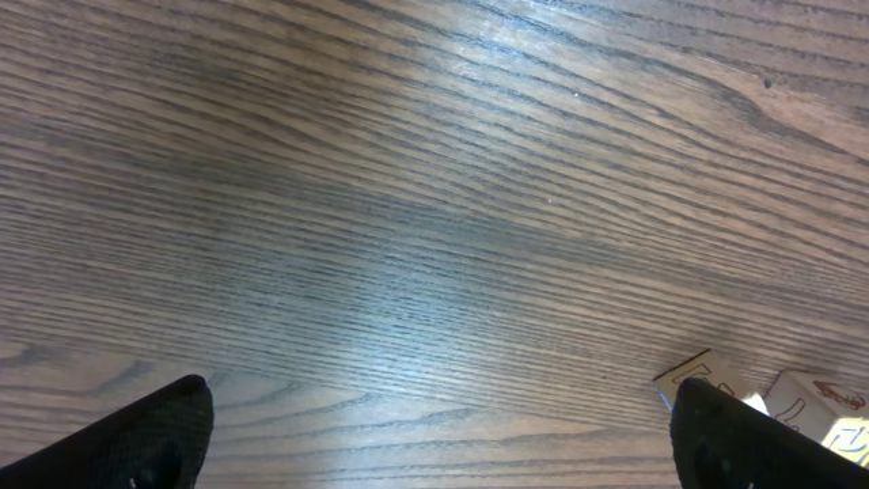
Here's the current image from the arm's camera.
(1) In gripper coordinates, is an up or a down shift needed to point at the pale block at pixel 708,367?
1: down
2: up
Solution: 1
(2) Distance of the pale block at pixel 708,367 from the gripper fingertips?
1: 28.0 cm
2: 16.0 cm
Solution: 2
